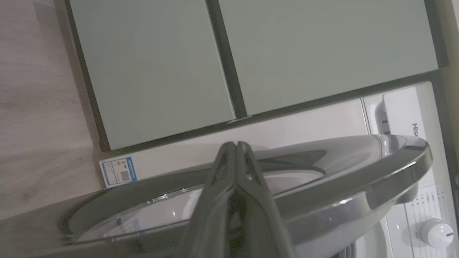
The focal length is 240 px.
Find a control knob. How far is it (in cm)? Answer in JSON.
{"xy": [435, 233], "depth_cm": 45.6}
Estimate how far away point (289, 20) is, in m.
0.48
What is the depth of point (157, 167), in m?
0.60
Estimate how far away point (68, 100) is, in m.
0.69
